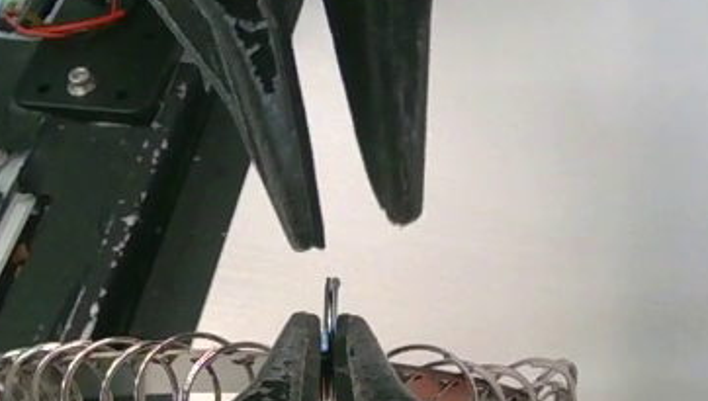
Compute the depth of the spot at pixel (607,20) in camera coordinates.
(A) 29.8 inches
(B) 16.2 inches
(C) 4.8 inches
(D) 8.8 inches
(B)
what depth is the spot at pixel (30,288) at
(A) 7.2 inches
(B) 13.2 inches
(B)
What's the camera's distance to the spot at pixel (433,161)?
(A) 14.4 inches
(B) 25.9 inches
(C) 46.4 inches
(A)
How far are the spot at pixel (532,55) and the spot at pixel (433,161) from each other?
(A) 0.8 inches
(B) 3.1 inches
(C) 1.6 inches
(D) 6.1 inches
(B)
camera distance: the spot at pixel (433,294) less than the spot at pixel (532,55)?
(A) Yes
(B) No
(A)
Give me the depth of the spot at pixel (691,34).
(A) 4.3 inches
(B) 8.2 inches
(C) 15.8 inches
(C)
